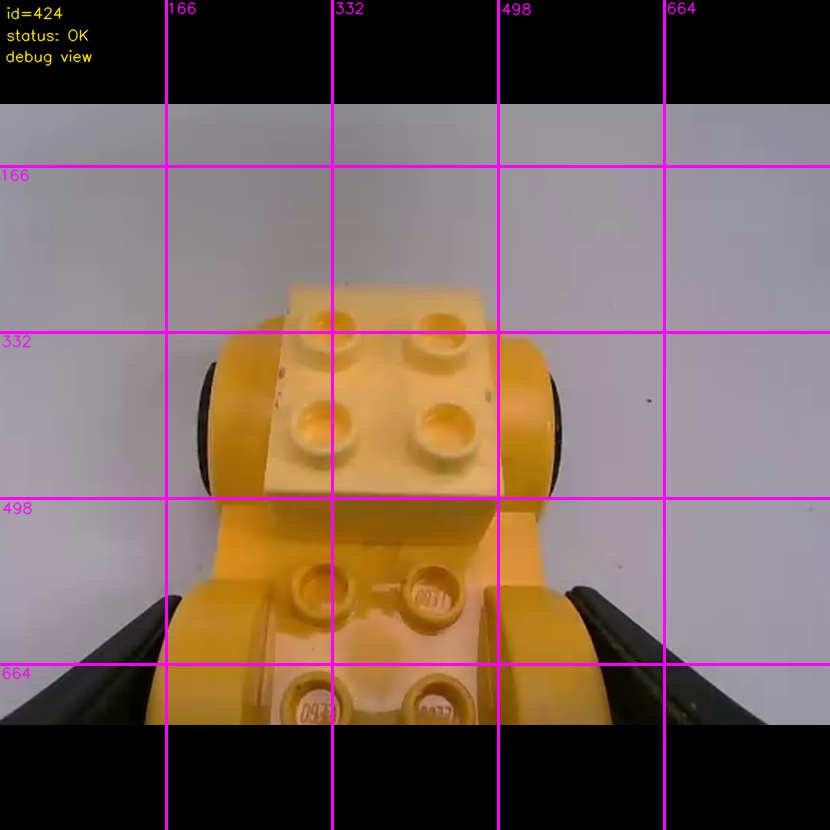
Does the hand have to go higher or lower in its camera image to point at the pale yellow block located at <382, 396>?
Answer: Up.
